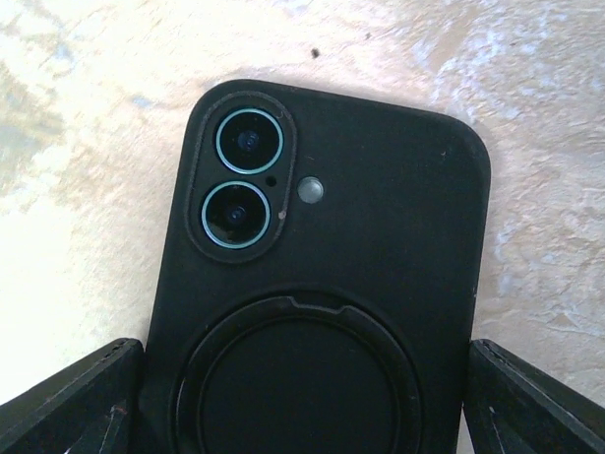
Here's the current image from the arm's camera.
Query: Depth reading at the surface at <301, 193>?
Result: approximately 0.095 m
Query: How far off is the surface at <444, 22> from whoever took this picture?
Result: approximately 0.109 m
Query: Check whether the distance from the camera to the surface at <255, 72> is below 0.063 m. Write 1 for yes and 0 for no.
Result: 0
